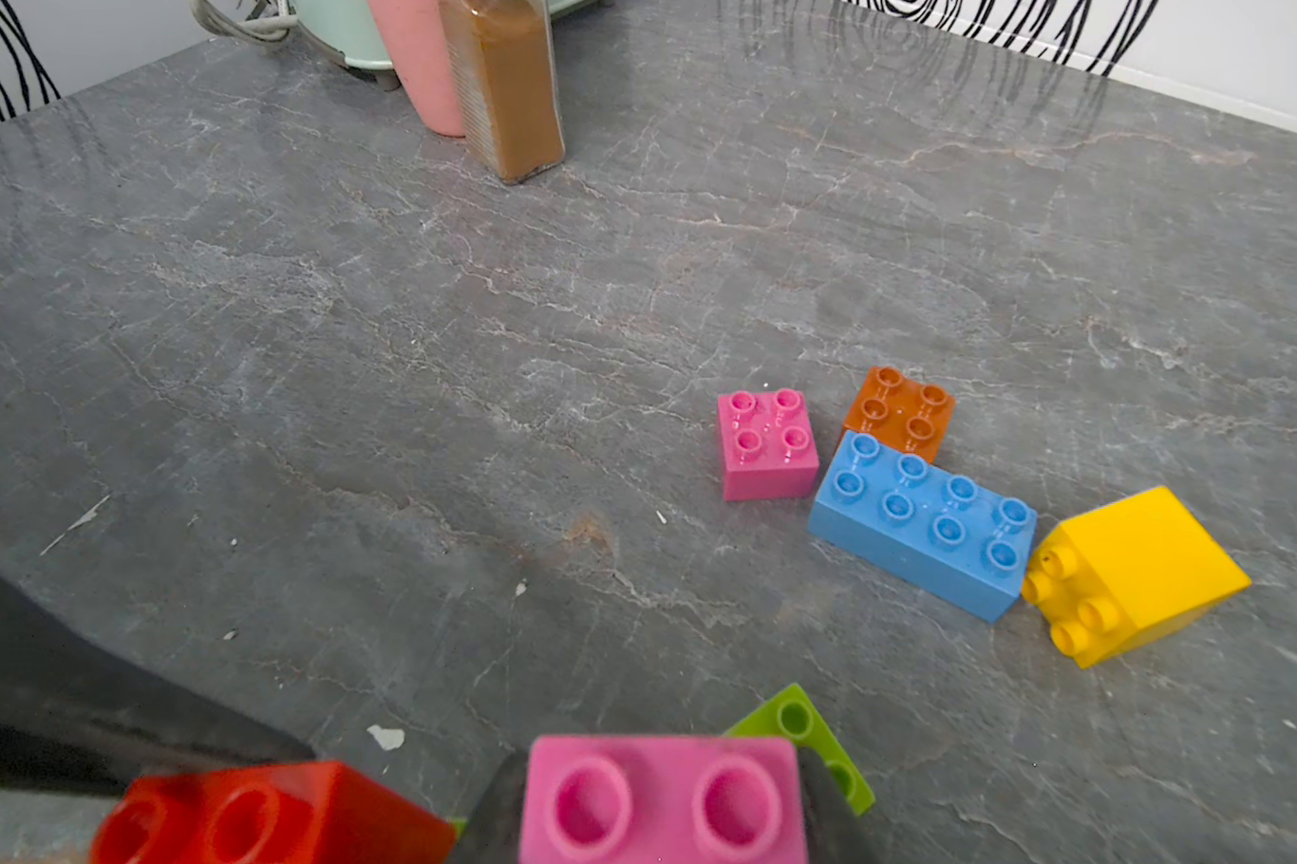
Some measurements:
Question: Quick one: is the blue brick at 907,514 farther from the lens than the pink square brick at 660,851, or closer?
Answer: farther

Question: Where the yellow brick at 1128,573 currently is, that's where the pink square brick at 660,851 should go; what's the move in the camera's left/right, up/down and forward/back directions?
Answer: right: 131 millimetres, up: 3 millimetres, forward: 109 millimetres

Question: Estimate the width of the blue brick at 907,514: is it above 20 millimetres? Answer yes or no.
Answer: yes

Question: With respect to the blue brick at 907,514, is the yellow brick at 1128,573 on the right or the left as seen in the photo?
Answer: right

